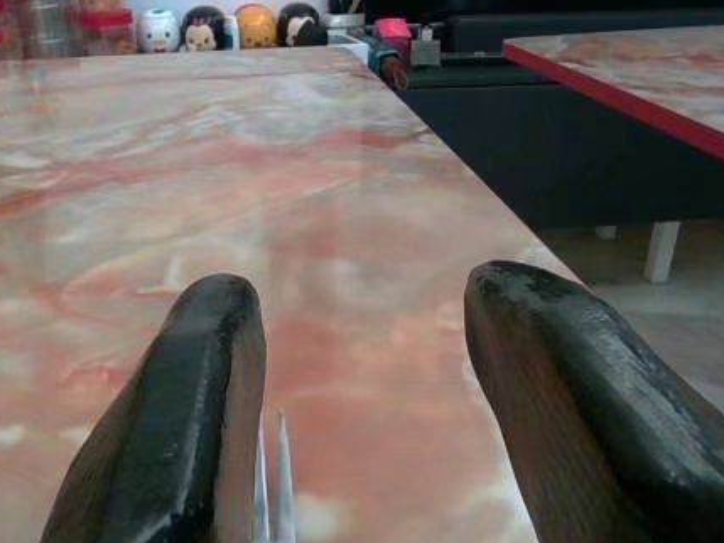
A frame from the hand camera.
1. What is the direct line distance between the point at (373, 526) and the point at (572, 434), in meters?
Close to 0.125m.
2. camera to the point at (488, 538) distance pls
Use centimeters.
18.2cm or so.
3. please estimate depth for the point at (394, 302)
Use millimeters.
Around 284mm.
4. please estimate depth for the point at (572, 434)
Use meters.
Maybe 0.070m.
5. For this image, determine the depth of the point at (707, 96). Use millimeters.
568mm, roughly.
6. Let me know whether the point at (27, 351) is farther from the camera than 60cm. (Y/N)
N
